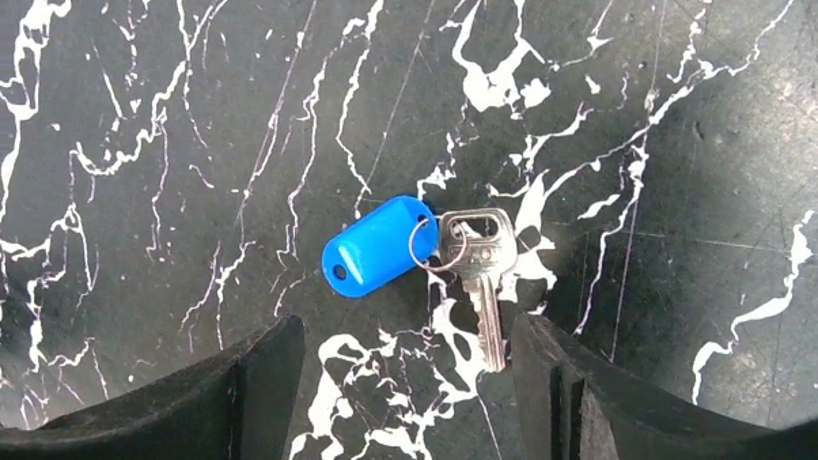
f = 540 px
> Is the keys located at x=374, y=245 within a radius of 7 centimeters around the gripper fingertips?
Yes
